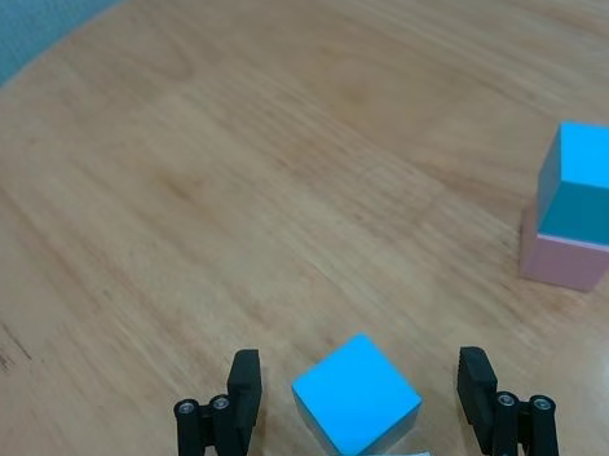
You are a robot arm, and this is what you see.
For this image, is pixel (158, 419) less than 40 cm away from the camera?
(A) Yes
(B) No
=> A
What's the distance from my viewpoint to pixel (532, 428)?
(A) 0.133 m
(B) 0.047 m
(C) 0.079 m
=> A
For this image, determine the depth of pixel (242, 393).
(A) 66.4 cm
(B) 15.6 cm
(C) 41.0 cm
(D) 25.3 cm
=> B
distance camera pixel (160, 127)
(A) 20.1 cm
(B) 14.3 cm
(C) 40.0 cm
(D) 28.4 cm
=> D
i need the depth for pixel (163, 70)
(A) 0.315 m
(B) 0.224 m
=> A
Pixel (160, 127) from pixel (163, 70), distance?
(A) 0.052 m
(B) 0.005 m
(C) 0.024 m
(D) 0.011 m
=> A
